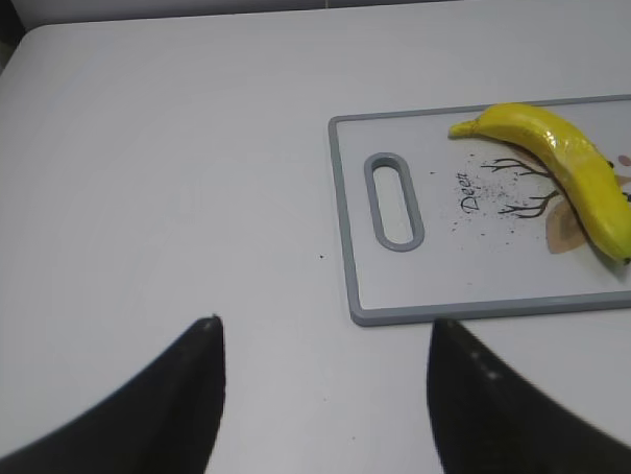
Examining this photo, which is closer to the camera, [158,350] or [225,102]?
[158,350]

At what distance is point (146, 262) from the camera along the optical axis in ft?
1.34

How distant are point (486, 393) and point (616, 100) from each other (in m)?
0.52

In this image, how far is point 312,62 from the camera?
1.856 feet

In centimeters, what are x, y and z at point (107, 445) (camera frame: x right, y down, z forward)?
(-2.8, 2.8, 7.1)

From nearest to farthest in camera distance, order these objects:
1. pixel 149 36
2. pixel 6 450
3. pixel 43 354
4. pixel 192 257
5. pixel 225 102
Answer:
1. pixel 6 450
2. pixel 43 354
3. pixel 192 257
4. pixel 225 102
5. pixel 149 36

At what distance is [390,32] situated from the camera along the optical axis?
595 mm

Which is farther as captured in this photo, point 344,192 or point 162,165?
point 162,165

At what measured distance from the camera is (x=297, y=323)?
0.37 metres

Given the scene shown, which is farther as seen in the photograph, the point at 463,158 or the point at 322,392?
the point at 463,158

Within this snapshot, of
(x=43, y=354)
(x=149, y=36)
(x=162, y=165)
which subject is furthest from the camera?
(x=149, y=36)

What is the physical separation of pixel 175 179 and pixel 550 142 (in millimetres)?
326

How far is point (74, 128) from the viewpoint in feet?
1.67

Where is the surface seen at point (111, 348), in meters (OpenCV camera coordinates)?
(-0.143, 0.078, 0.364)

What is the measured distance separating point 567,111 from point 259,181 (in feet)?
1.00

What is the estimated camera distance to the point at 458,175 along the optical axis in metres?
0.45

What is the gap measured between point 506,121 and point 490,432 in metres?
0.41

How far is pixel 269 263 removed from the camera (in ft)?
1.32

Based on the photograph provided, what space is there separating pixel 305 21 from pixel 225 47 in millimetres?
105

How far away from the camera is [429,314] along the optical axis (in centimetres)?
36.4

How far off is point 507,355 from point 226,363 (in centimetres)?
19.1

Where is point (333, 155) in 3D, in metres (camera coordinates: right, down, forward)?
(0.016, -0.076, 0.469)

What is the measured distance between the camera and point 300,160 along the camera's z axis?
47.2 centimetres
